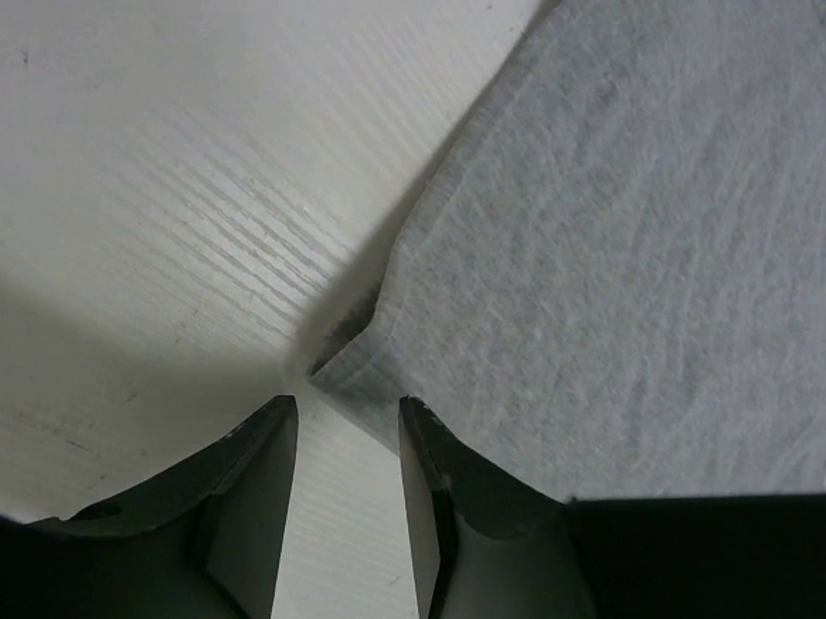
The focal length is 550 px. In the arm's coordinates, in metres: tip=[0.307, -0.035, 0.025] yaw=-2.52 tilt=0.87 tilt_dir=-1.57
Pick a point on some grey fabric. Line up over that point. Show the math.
Grey fabric: pixel (604, 296)
Spot straight below the gripper: (317, 396)
Gap right in the picture ≈ 0.132 m
Gap up in the picture ≈ 0.021 m
Picture right, in the arm's axes = (cos(yaw), sin(yaw)) = (cos(-2.52), sin(-2.52)) = (-0.813, -0.582)
Picture up, in the arm's axes = (-sin(yaw), cos(yaw)) = (0.582, -0.813)
Move = gap right * picture right + gap up * picture up = 0.132 * (-0.813, -0.582) + 0.021 * (0.582, -0.813) = (-0.095, -0.094) m
Target = tip + move = (0.307, -0.035) + (-0.095, -0.094) = (0.212, -0.129) m
Length of the move = sqrt((-0.095)^2 + (-0.094)^2) = 0.134 m
Lined up to begin with (within 0.02 m)? 0.134 >= 0.02, so no
